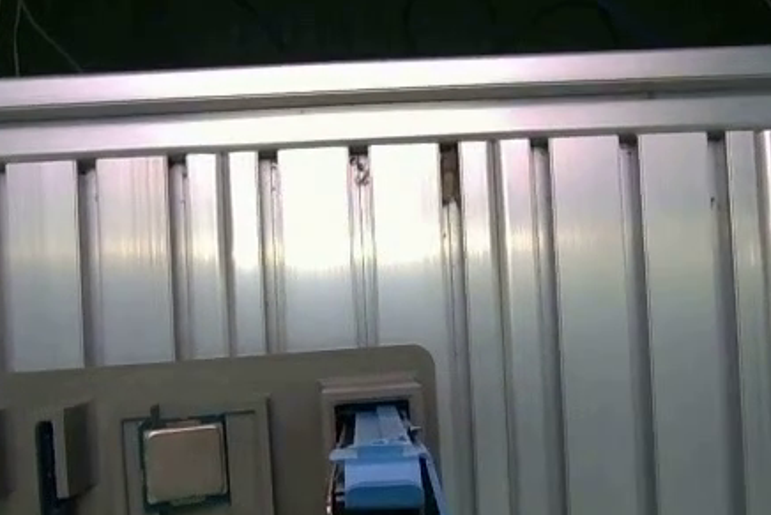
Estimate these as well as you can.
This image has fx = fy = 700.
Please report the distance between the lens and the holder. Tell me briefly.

Around 29.7 centimeters.

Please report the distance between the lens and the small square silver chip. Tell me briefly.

Around 28.7 centimeters.

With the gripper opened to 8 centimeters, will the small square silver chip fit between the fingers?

yes

